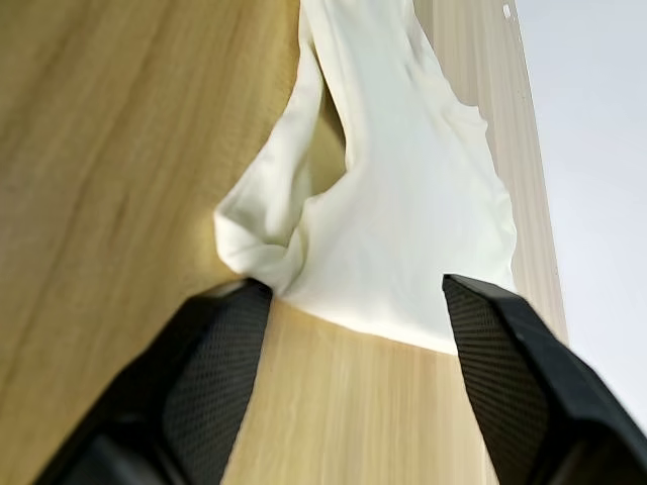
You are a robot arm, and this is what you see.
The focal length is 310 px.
(1) Distance of the surface at (47,445) from the lens, in millimeters?
Solution: 83 millimeters
(2) The surface at (463,325) and the surface at (210,319): which is further from the camera?
Solution: The surface at (463,325)
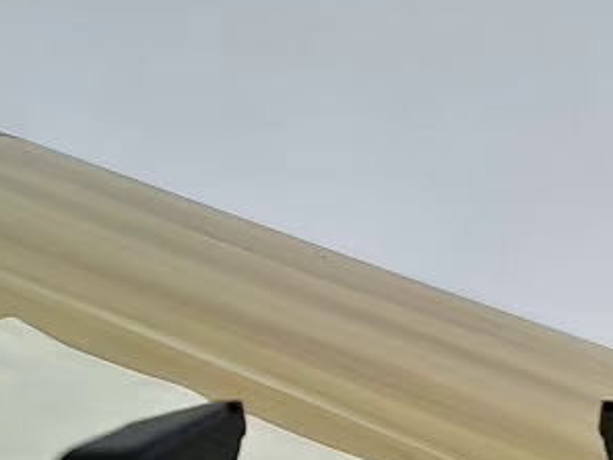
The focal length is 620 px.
(3) Distance of the surface at (230,166) from the lens, in millimeters?
Solution: 673 millimeters
(4) The surface at (477,300) and the surface at (252,312): which is further from the camera?
Solution: The surface at (477,300)
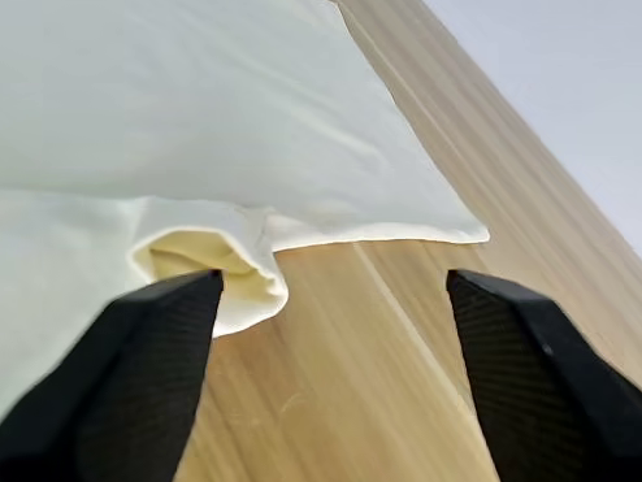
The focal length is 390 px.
(5) Distance of the surface at (285,356) from the lens, in millimeters?
Solution: 188 millimeters
(6) The surface at (638,70) and the surface at (415,129): which is further from the camera?
Solution: The surface at (638,70)
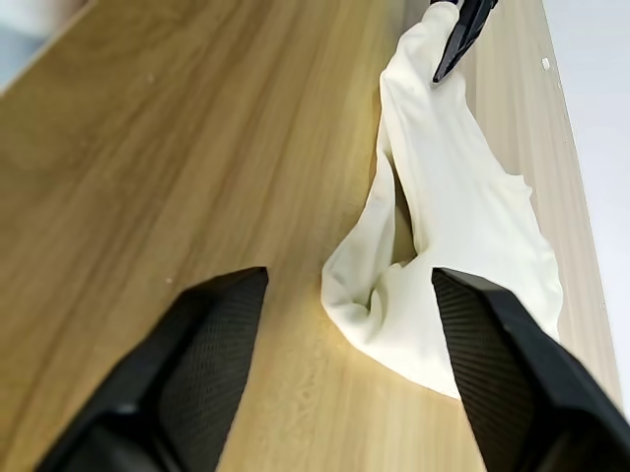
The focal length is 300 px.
(7) Distance of the surface at (478,131) from the lens, in millimeters?
Solution: 327 millimeters
(8) The surface at (380,68) and the surface at (532,129): which is further from the camera?
Solution: The surface at (532,129)
